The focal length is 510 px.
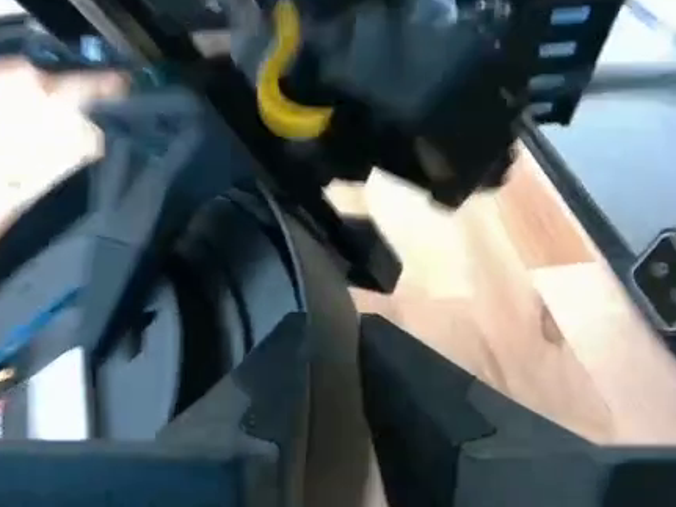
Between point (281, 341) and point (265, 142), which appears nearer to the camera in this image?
point (281, 341)

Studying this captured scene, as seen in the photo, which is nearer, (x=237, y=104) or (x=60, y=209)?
(x=237, y=104)

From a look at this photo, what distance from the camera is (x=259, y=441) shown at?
5.6 centimetres

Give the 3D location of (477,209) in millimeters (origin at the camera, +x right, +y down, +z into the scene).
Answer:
(103, -33, 394)

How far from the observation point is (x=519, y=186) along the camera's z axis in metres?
0.41

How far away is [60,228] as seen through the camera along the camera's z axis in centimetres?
23.4

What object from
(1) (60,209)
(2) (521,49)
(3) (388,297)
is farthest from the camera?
(2) (521,49)

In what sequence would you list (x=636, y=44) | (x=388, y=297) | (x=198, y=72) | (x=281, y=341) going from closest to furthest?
(x=281, y=341)
(x=198, y=72)
(x=388, y=297)
(x=636, y=44)

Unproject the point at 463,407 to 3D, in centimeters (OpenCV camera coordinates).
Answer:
(1.6, 2.0, 6.8)

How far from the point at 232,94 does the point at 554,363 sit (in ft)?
0.83

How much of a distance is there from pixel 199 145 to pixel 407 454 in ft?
0.36

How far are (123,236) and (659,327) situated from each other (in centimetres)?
30.3

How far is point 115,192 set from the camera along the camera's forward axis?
0.17m

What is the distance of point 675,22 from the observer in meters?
1.97

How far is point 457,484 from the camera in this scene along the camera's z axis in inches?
2.40

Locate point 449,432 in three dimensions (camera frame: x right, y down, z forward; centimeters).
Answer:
(1.3, 2.1, 6.3)

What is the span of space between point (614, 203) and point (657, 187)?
112.9 centimetres

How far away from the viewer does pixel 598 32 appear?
65.1cm

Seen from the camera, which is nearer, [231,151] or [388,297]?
[231,151]

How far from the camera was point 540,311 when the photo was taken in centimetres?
33.6

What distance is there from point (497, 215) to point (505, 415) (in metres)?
0.34

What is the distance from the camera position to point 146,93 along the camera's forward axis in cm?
14.7

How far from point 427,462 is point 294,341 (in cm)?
3.0
